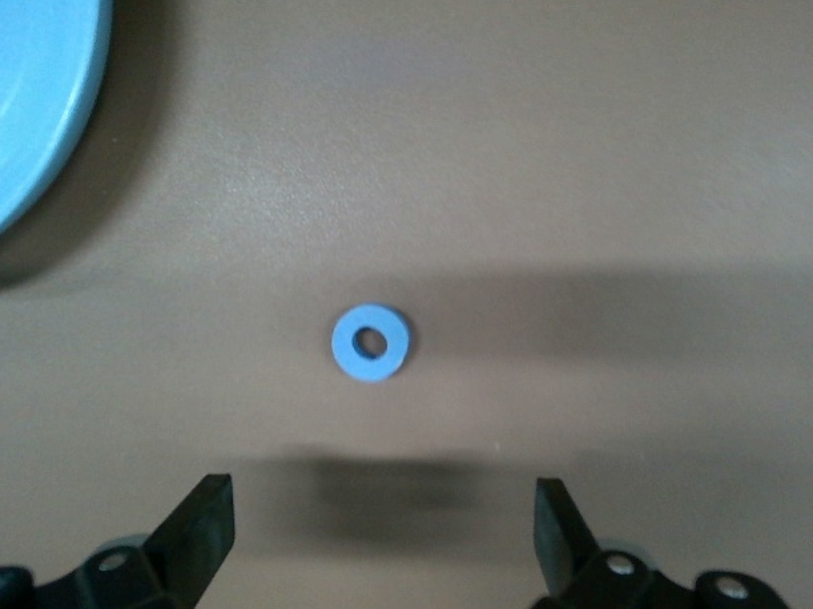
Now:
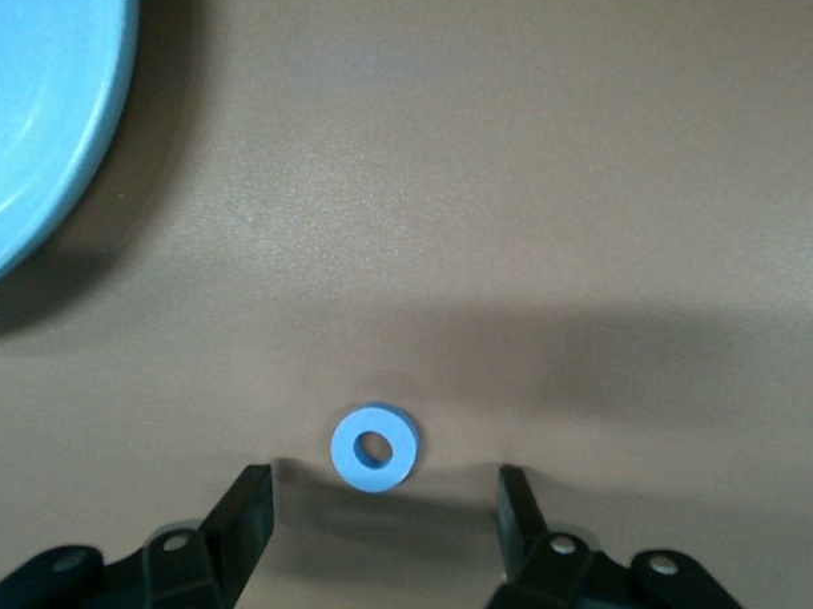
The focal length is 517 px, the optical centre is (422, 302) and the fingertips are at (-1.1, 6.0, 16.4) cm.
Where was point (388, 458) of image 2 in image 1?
[383, 349]
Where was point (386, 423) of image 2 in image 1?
[380, 318]
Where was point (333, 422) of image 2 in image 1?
[332, 325]
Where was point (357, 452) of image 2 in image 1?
[355, 347]
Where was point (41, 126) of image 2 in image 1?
[18, 111]
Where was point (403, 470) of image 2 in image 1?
[398, 358]
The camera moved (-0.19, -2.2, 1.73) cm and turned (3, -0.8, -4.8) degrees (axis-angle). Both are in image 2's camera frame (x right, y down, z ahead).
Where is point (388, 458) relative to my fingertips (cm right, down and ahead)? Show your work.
In image 1: (383, 349)
Lens distortion: small
With the camera's turn undone = (383, 349) rotated by (-3, 0.8, 4.8) degrees = (385, 373)
Shift in y = 373 - 458 = -85 px
Pixels from centre = 373 - 302 = 71 px
Depth = (focal length * move down - pixels from centre * move ahead) / shift = (517 * (-2.2) - 71 * 1.73) / (-85) = (-1137.4 - 122.83) / (-85) = -1260.23 / (-85) = 14.8 cm
Right of the camera = (x - centre x) * depth / focal length = (388 - 422) * 14.8 / 517 = -1.0 cm
Down from the camera = (y - centre y) * depth / focal length = (458 - 302) * 14.8 / 517 = 4.5 cm
From the fingertips = (right, down, depth) - fingertips = (-1.0, 4.5, 14.8) - (-1.1, 6.0, 16.4) = (0.1, -1.5, -1.6) cm
Is that point where the fingertips would close? maybe
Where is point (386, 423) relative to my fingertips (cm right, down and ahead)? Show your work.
In image 1: (380, 318)
Lens distortion: small
With the camera's turn undone = (380, 318) rotated by (-3, 0.8, 4.8) degrees = (385, 342)
Shift in y = 342 - 423 = -81 px
Pixels from centre = 342 - 302 = 40 px
Depth = (focal length * move down - pixels from centre * move ahead) / shift = (517 * (-2.2) - 40 * 1.73) / (-81) = (-1137.4 - 69.2) / (-81) = -1206.6 / (-81) = 14.9 cm
Right of the camera = (x - centre x) * depth / focal length = (386 - 422) * 14.9 / 517 = -1.0 cm
Down from the camera = (y - centre y) * depth / focal length = (423 - 302) * 14.9 / 517 = 3.5 cm
From the fingertips = (right, down, depth) - fingertips = (-1.0, 3.5, 14.9) - (-1.1, 6.0, 16.4) = (0.1, -2.5, -1.5) cm
Is that point where the fingertips would close? no
